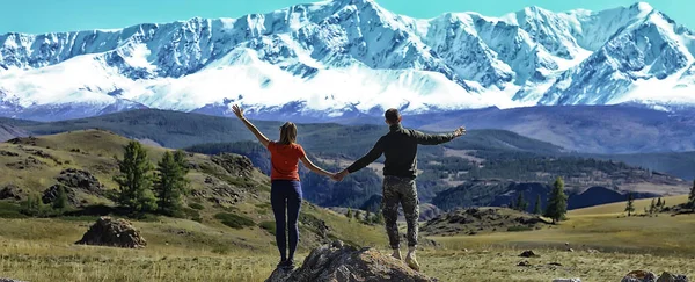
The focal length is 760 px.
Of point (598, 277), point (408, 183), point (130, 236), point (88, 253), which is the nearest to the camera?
point (408, 183)

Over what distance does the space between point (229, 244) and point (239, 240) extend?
3.03m

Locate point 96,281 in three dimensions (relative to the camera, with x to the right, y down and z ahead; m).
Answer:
(-6.72, 3.76, 20.33)

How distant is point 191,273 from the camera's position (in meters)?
23.4

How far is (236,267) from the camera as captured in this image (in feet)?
85.4

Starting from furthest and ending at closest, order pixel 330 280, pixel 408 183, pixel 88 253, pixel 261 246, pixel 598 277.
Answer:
pixel 261 246
pixel 88 253
pixel 598 277
pixel 408 183
pixel 330 280

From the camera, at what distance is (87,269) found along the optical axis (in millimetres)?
23734

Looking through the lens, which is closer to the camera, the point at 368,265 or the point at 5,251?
the point at 368,265

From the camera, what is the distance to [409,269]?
645 inches

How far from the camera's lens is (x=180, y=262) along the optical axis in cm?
2808

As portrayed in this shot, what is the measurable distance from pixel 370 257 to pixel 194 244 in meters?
51.1

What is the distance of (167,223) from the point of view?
73.9 m

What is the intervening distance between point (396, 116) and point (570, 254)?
64.4 feet

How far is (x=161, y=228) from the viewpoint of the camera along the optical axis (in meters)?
69.7

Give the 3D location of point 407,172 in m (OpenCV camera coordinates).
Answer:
(1.52, 0.80, 19.36)

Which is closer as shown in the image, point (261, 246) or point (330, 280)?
point (330, 280)

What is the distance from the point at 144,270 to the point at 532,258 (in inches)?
671

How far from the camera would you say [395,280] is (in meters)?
15.9

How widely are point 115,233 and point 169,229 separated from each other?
80.1 ft

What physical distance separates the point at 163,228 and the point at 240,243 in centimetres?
716

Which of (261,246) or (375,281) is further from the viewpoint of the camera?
(261,246)

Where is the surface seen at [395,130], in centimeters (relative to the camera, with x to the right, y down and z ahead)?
(124, -27, 1952)

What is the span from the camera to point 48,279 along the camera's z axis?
20406mm
